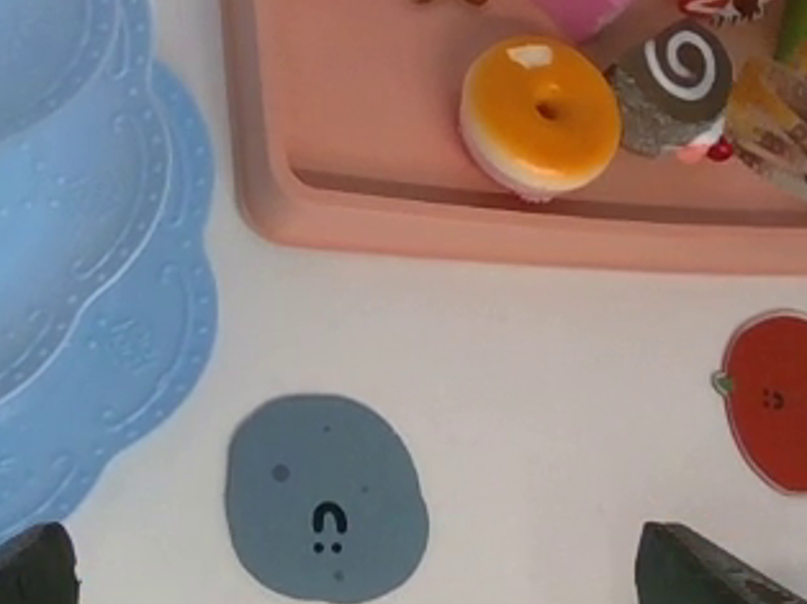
**Question:** Compared with the pastries, is the pink tray at (x=301, y=129) on the right or the left in the picture?
**Answer:** left

**Question:** Is the pastries slimmer than 10 centimetres?
**Answer:** Yes.

